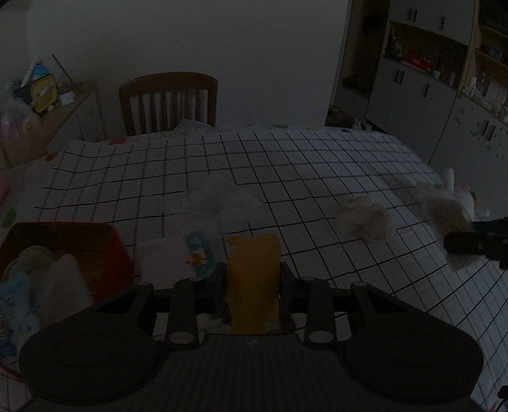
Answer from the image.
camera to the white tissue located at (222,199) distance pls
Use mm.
about 333 millimeters

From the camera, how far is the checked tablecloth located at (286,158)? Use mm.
about 443 millimeters

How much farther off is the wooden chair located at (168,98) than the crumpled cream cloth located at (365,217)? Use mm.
about 651 millimeters

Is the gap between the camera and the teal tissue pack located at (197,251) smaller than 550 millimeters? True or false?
true

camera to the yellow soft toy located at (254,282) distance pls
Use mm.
about 126 millimeters

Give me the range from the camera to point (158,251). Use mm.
about 247 millimeters

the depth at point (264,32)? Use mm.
about 898 millimeters

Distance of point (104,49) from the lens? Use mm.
about 707 millimeters

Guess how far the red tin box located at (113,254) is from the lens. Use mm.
about 200 millimeters

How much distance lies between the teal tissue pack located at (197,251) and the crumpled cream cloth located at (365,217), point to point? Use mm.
about 228 millimeters

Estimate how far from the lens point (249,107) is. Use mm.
about 1167 millimeters

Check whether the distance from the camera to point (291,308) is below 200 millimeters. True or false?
true

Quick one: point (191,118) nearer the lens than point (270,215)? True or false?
false

